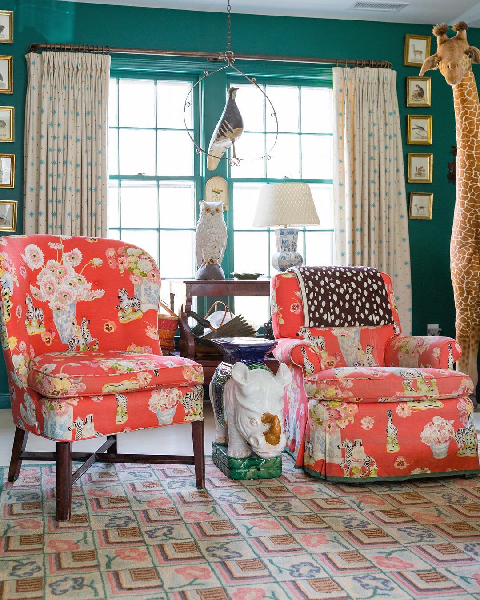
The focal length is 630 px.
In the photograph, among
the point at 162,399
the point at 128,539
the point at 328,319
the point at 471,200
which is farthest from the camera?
the point at 471,200

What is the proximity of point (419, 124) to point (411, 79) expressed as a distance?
35 centimetres

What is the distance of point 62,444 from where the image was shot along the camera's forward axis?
226 cm

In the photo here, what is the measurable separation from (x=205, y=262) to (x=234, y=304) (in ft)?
2.43

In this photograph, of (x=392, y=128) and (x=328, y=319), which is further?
(x=392, y=128)

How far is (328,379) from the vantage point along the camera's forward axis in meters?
2.68

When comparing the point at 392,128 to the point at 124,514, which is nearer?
the point at 124,514

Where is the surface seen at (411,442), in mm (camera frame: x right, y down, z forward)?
(725, 605, 2682)

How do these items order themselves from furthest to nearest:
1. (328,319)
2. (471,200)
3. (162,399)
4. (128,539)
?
(471,200), (328,319), (162,399), (128,539)

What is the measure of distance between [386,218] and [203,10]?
201 centimetres

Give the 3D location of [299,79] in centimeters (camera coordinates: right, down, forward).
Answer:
(46, -170, 489)

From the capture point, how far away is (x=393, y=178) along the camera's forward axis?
4.75 meters

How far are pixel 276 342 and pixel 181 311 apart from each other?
1347 millimetres

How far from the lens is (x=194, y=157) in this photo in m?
4.75

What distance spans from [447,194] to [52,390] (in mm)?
3807

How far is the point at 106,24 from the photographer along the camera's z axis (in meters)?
4.46

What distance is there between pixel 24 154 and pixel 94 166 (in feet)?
1.61

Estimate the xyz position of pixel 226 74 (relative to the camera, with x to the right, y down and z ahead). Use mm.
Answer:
(-100, -1669, 4680)

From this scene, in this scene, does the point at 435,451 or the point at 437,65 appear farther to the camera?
the point at 437,65

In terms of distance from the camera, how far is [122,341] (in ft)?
9.30

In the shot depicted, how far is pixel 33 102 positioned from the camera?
426 cm

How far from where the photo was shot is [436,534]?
2.11 m

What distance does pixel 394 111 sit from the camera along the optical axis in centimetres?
476
